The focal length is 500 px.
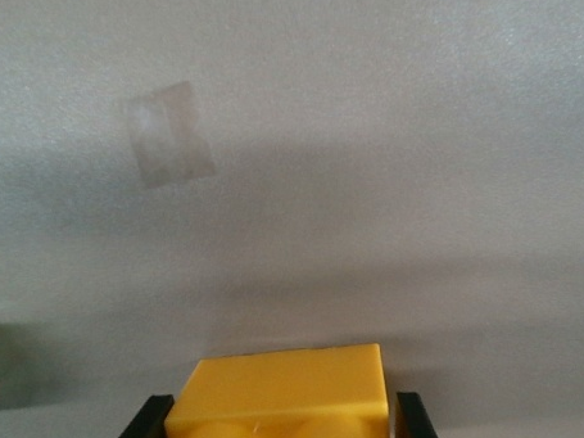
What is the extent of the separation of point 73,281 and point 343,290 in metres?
0.091

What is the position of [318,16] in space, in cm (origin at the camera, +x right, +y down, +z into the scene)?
(0.8, -6.0, 14.7)

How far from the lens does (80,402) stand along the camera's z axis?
17.9 centimetres

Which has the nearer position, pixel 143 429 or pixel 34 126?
pixel 143 429

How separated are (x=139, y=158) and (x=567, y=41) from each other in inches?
5.30

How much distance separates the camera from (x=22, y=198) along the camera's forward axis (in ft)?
0.545

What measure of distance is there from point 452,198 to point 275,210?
0.056m

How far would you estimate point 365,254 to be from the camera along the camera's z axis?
160mm

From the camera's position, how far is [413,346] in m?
0.164

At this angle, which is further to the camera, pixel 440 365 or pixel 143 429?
pixel 440 365

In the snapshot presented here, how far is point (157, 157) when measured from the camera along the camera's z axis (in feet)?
0.524

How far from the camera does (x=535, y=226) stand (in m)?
0.153

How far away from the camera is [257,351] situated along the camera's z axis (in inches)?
6.68

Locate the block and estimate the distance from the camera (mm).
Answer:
(281,389), 144 mm

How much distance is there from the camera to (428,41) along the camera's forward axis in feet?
0.477

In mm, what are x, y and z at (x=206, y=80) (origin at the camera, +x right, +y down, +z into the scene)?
(-26, -42, 153)

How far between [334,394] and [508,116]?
9.7 cm
